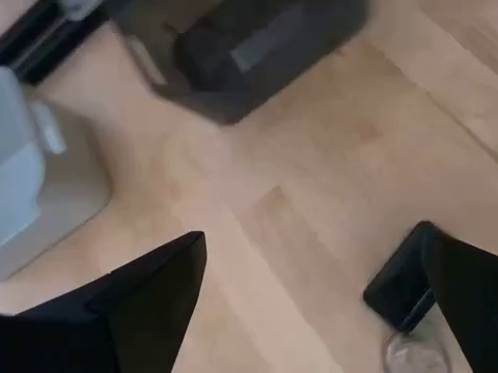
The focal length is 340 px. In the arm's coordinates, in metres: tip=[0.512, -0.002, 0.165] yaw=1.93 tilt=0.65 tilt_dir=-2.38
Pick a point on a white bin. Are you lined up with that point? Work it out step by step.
White bin: pixel (50, 182)
Going straight down, the gripper lands at: (361, 262)
Offset right in the picture: about -0.235 m
Offset up in the picture: about 0.063 m
Picture right, in the arm's axes = (cos(yaw), sin(yaw)) = (cos(1.93), sin(1.93)) = (-0.352, 0.936)
Picture up, in the arm's axes = (-sin(yaw), cos(yaw)) = (-0.936, -0.352)
Move = offset right * picture right + offset up * picture up = -0.235 * (-0.352, 0.936) + 0.063 * (-0.936, -0.352) = (0.024, -0.242) m
Goal = tip + move = (0.512, -0.002) + (0.024, -0.242) = (0.536, -0.244) m
Length of the move = sqrt(0.024^2 + (-0.242)^2) = 0.243 m
Lined up (within 0.02 m)? 0.243 >= 0.02, so no
